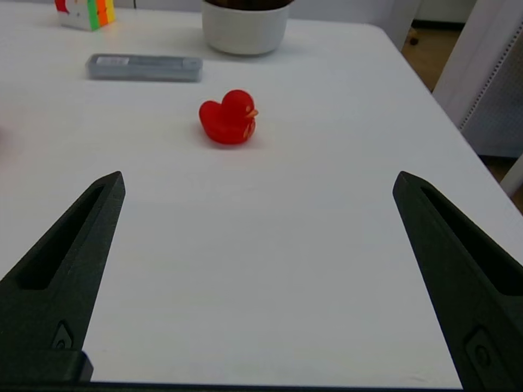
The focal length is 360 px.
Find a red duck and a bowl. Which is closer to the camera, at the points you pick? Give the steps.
Red duck: pixel (227, 117), depth ≈ 29.6 cm
Bowl: pixel (244, 33), depth ≈ 41.8 cm
Comparison: 29.6 < 41.8
Closer to the camera: red duck
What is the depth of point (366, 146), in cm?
32.1
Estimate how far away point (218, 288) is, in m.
0.204
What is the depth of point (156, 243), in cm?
22.6
